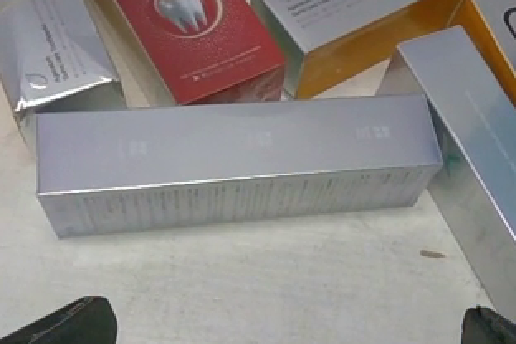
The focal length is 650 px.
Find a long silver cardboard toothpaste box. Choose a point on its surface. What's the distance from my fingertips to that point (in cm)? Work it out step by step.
Where the fingertips would meet: pixel (285, 318), depth ~ 14.9 cm
Long silver cardboard toothpaste box: pixel (209, 162), depth ~ 26.4 cm
Ahead = object depth - fingertip depth = 26.4 - 14.9 = 11.5 cm
Right of the fingertips ~ -3.5 cm
Down from the fingertips ~ -5.0 cm
Distance = sqrt(ahead**2 + right**2 + down**2) = sqrt(11.5**2 + (-3.5)**2 + (-5.0)**2) = 13.0 cm
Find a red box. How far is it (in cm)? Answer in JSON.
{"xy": [202, 38], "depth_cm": 29.2}
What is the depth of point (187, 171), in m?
0.261
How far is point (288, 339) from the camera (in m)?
0.285
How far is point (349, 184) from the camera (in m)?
0.285
